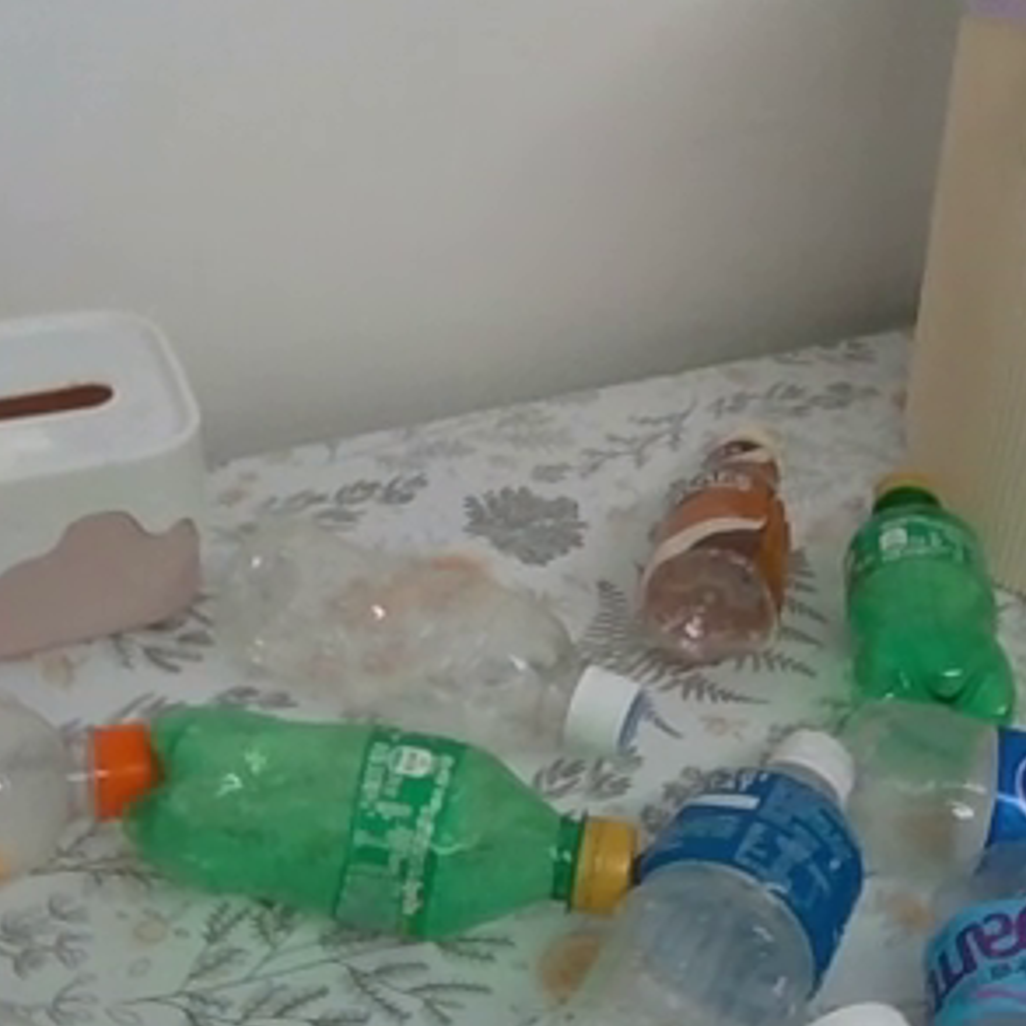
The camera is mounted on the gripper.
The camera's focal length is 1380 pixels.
(1) Could you tell me the width of the green bottle at column 383, row 828? No need to be exact.
Solution: About 6 centimetres
(2) Along its longest axis, how long is the green bottle at column 383, row 828? No need to be exact.
Solution: About 15 centimetres
